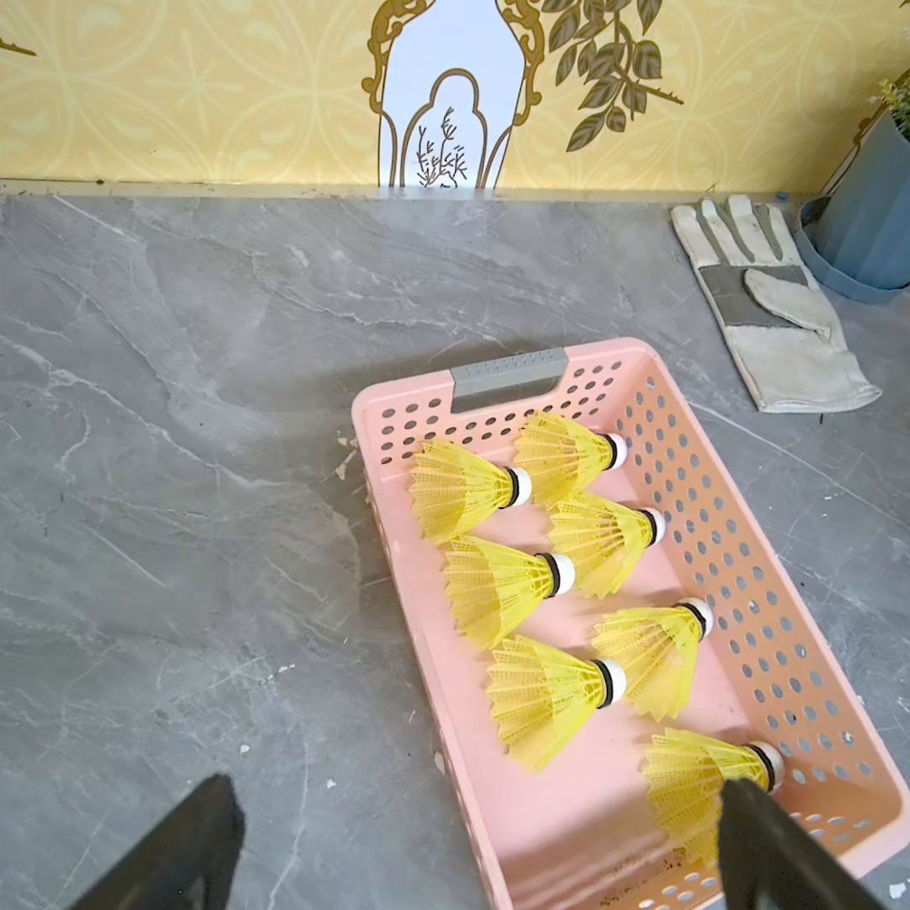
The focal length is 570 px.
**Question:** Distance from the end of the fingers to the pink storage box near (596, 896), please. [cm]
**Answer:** 27.1 cm.

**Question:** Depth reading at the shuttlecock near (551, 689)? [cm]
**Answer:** 30.3 cm.

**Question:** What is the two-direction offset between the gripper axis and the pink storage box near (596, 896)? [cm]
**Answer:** 6.9 cm to the right; 23.5 cm down.

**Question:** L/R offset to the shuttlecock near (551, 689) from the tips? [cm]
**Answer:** 4.5 cm to the right.

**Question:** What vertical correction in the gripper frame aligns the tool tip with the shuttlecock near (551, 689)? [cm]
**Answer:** 13.8 cm down.

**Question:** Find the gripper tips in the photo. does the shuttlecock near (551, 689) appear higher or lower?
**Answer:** Higher.

